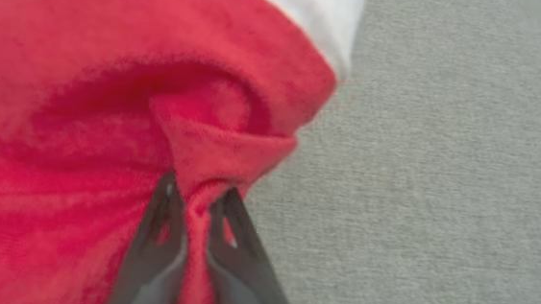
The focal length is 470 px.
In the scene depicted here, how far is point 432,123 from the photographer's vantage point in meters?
0.232

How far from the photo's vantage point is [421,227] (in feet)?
0.644

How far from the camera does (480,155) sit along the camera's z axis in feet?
0.751

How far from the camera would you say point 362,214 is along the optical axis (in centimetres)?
19.1

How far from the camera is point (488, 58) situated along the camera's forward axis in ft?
0.899

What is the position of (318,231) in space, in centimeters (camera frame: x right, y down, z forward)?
(1.7, 2.9, 18.1)

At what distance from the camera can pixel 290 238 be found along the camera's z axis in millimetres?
175

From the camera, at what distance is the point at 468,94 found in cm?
25.1

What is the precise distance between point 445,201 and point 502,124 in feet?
0.209

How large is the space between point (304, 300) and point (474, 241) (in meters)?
0.078

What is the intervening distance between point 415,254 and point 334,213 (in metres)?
0.033

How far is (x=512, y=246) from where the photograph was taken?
20.6 cm

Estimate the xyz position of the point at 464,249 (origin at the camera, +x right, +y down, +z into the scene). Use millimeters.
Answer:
(73, 38, 197)

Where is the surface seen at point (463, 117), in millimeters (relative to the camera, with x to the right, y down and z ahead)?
(88, -16, 239)

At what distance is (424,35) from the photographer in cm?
26.8
